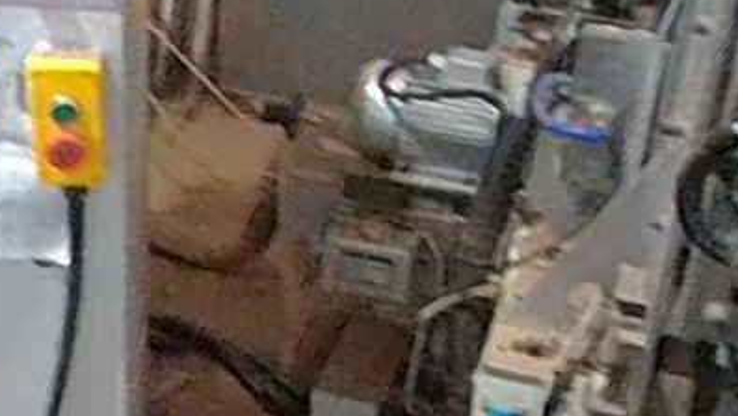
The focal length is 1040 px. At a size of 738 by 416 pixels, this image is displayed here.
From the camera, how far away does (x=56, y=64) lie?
3.359 ft

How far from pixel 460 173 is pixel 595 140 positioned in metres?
0.286

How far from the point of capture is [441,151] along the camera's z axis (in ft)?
5.005

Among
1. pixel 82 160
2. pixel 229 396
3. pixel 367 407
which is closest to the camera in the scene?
pixel 82 160

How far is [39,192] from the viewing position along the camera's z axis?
114.1 centimetres

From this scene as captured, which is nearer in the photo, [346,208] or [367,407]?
[346,208]

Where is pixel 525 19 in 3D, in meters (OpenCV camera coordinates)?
(0.211, -0.255, 1.401)

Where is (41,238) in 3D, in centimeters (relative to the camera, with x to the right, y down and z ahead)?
(-36.3, 3.4, 116.4)

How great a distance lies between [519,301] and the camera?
116.7cm

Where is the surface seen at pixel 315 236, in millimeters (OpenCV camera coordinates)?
(-80, 43, 1557)

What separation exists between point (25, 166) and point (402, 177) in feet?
1.952

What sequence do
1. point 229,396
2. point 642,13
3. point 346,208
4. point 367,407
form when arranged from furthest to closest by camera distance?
point 229,396 → point 367,407 → point 346,208 → point 642,13

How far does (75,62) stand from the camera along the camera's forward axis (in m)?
1.018

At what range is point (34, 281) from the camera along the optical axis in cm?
119.2

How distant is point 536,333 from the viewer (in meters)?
1.135

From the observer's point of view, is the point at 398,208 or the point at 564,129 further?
the point at 398,208

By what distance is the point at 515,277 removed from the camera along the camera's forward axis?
126.0cm

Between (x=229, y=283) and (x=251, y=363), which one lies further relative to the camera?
(x=229, y=283)

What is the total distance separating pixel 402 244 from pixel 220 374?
1053 mm

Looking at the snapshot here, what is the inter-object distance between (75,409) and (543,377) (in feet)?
2.284

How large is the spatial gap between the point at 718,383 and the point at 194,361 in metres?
1.578

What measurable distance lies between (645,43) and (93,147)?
2.187 feet

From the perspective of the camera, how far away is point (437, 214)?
5.081 ft
